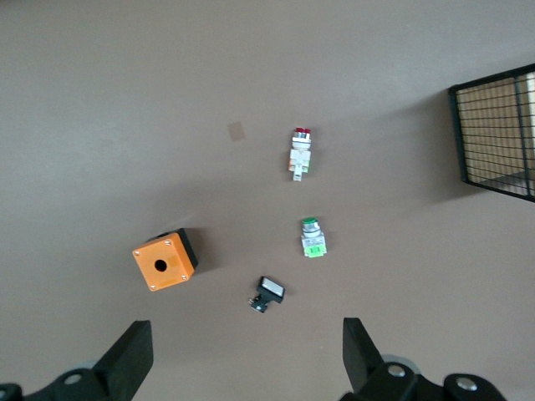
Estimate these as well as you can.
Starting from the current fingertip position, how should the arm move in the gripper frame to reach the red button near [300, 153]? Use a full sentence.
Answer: The end effector reaches the red button near [300, 153] with its fingertips after moving 5.7 cm to the right, 11.1 cm up and 35.3 cm forward.
